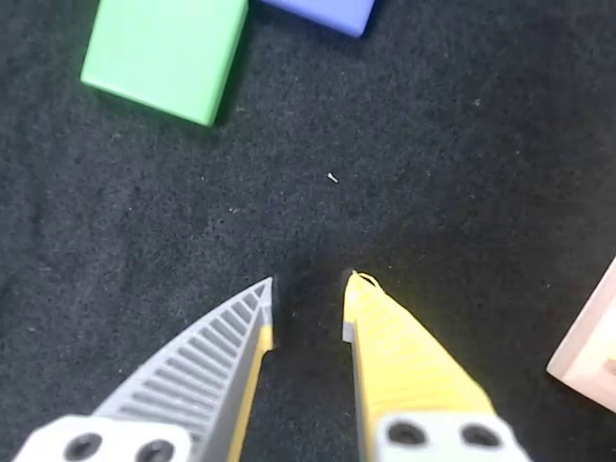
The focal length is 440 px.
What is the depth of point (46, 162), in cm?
12.7
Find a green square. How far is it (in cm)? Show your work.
Position in the image: (165, 52)
Edge pixels: (94, 22), (231, 64)
Size in pixels = √((231 − 94)² + (64 − 22)²) = 143 px
Real size ≈ 3.7 cm
Distance from the camera = focal length × real size ÷ size in pixels = 440 × 3.7 ÷ 143 = 11.4 cm
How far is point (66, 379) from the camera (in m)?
0.134
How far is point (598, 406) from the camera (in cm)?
14.7
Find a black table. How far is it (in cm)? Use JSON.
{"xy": [462, 144], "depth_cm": 13.4}
